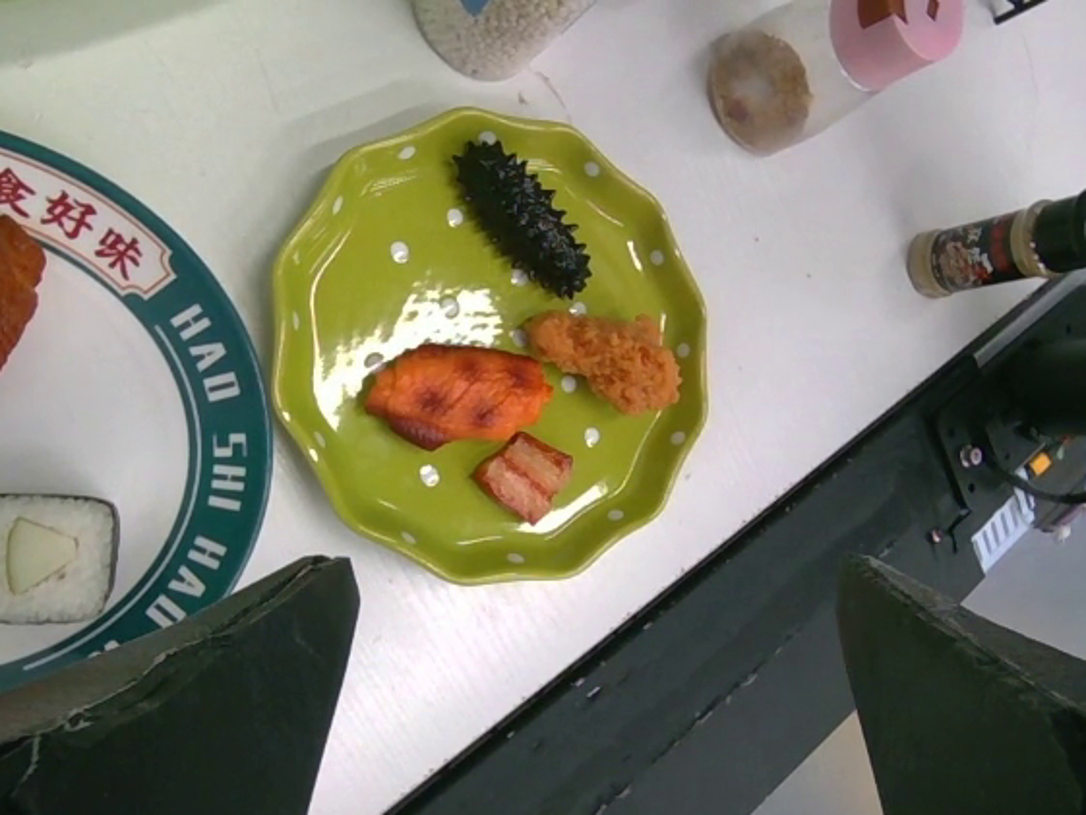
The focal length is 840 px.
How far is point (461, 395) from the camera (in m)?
0.334
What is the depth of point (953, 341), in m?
0.520
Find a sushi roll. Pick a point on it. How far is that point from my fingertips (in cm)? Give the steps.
Where the fingertips would meet: at (591, 578), depth ≈ 14.9 cm
Sushi roll: at (37, 541), depth ≈ 26.4 cm
Ahead = object depth - fingertip depth = 26.4 - 14.9 = 11.5 cm
Right of the fingertips ≈ -17.7 cm
Down from the fingertips ≈ 0.3 cm
Total distance = √(ahead² + right² + down²) = √(11.5² + (-17.7)² + 0.3²) = 21.1 cm
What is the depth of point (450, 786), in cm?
36.8
